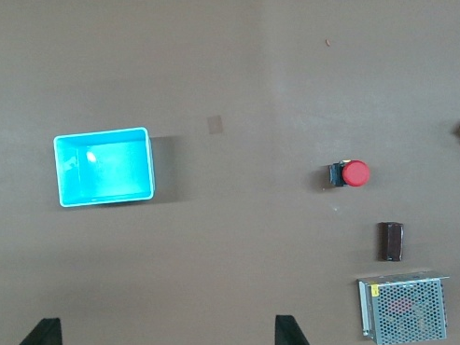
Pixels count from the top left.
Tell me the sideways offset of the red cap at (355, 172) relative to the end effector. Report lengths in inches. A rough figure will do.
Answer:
10 inches to the right.
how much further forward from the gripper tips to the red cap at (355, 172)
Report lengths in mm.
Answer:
Approximately 369 millimetres.
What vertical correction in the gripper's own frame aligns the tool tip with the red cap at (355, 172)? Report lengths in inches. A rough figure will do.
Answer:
2 inches up.
